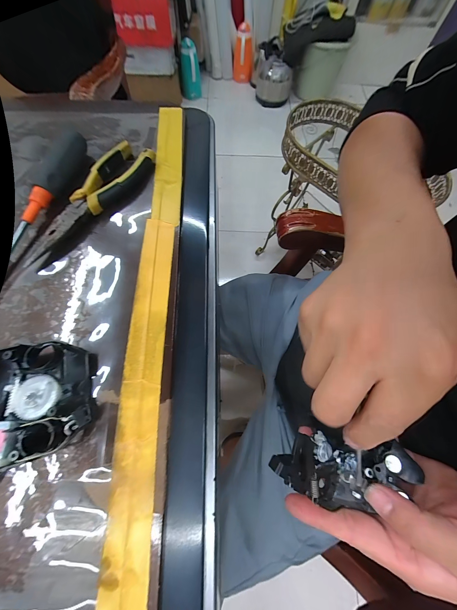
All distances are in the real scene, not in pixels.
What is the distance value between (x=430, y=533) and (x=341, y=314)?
158 millimetres

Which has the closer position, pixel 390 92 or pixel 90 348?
pixel 90 348

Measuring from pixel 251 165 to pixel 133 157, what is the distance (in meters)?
1.374

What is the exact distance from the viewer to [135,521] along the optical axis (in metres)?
0.167

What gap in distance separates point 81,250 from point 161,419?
200 millimetres

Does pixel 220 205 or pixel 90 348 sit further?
pixel 220 205

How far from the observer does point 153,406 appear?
19.9 cm

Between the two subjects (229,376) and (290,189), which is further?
(229,376)

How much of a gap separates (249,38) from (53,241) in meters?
2.588

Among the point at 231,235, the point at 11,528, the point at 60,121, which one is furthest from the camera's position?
the point at 231,235

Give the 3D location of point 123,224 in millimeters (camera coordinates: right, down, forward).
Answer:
(-123, -94, 263)

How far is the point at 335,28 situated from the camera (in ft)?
5.276

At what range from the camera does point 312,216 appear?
40.9cm

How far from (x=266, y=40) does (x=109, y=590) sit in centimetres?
284.6

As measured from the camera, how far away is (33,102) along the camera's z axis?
0.936 meters

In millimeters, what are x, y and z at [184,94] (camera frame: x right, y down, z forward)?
(-349, -1668, 1792)

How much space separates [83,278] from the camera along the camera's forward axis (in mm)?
239

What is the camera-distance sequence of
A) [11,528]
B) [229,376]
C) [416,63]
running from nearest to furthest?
[11,528] < [416,63] < [229,376]

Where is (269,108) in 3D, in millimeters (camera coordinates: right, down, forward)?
(331, -1590, 1826)

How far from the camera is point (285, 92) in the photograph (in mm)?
1835

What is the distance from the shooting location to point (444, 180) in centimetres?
25.5

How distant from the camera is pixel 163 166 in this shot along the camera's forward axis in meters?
0.301

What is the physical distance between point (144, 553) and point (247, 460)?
8.86 inches
